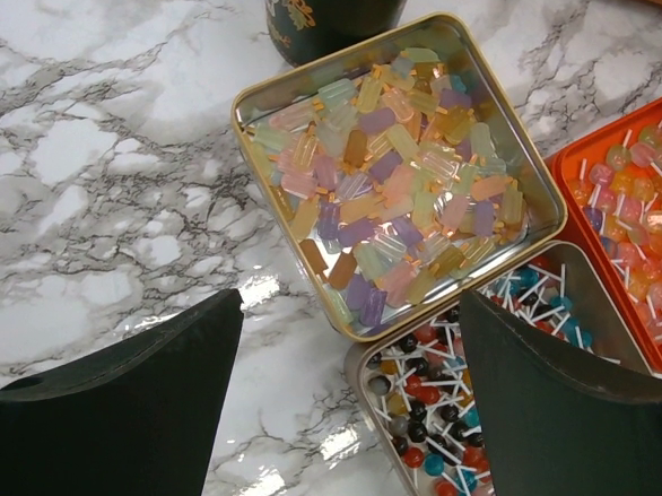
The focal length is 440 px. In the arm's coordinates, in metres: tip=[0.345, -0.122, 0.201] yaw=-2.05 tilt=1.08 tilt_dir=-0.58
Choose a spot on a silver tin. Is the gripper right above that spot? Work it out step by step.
Silver tin: pixel (452, 419)
Where the gripper would land: (312, 318)
Offset right in the image ≈ 0.101 m
Offset up in the image ≈ -0.074 m
Image right, in the arm's axes = (cos(yaw), sin(yaw)) = (cos(-2.05), sin(-2.05)) = (-0.461, -0.887)
Image up, in the arm's axes = (-sin(yaw), cos(yaw)) = (0.887, -0.461)
Move = offset right × image right + offset up × image up = 0.101 × (-0.461, -0.887) + (-0.074) × (0.887, -0.461) = (-0.112, -0.055) m
New position = tip + move = (0.345, -0.122) + (-0.112, -0.055) = (0.233, -0.177) m
Length of the move = √((-0.112)² + (-0.055)²) = 0.125 m
Lined up (within 0.02 m)? 0.125 ≥ 0.02, so no
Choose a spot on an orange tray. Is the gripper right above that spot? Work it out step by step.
Orange tray: pixel (655, 238)
Where the gripper would land: (312, 318)
Offset right in the image ≈ 0.291 m
Offset up in the image ≈ 0.066 m
Image right, in the arm's axes = (cos(yaw), sin(yaw)) = (cos(-2.05), sin(-2.05)) = (-0.461, -0.887)
Image up, in the arm's axes = (-sin(yaw), cos(yaw)) = (0.887, -0.461)
Move = offset right × image right + offset up × image up = 0.291 × (-0.461, -0.887) + 0.066 × (0.887, -0.461) = (-0.076, -0.289) m
New position = tip + move = (0.345, -0.122) + (-0.076, -0.289) = (0.269, -0.411) m
Length of the move = √((-0.076)² + (-0.289)²) = 0.299 m
Lined up (within 0.02 m)? 0.299 ≥ 0.02, so no
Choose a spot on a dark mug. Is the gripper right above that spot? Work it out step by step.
Dark mug: pixel (328, 7)
Where the gripper would land: (312, 318)
Offset right in the image ≈ 0.000 m
Offset up in the image ≈ 0.184 m
Image right, in the arm's axes = (cos(yaw), sin(yaw)) = (cos(-2.05), sin(-2.05)) = (-0.461, -0.887)
Image up, in the arm's axes = (-sin(yaw), cos(yaw)) = (0.887, -0.461)
Move = offset right × image right + offset up × image up = 0.000 × (-0.461, -0.887) + 0.184 × (0.887, -0.461) = (0.163, -0.085) m
New position = tip + move = (0.345, -0.122) + (0.163, -0.085) = (0.508, -0.207) m
Length of the move = √(0.163² + (-0.085)²) = 0.184 m
Lined up (within 0.02 m)? 0.184 ≥ 0.02, so no
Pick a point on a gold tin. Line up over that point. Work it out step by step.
Gold tin: pixel (395, 171)
Where the gripper would land: (312, 318)
Offset right in the image ≈ 0.060 m
Offset up in the image ≈ 0.109 m
Image right, in the arm's axes = (cos(yaw), sin(yaw)) = (cos(-2.05), sin(-2.05)) = (-0.461, -0.887)
Image up, in the arm's axes = (-sin(yaw), cos(yaw)) = (0.887, -0.461)
Move = offset right × image right + offset up × image up = 0.060 × (-0.461, -0.887) + 0.109 × (0.887, -0.461) = (0.069, -0.103) m
New position = tip + move = (0.345, -0.122) + (0.069, -0.103) = (0.414, -0.225) m
Length of the move = √(0.069² + (-0.103)²) = 0.124 m
Already lined up (within 0.02 m)? 0.124 ≥ 0.02, so no
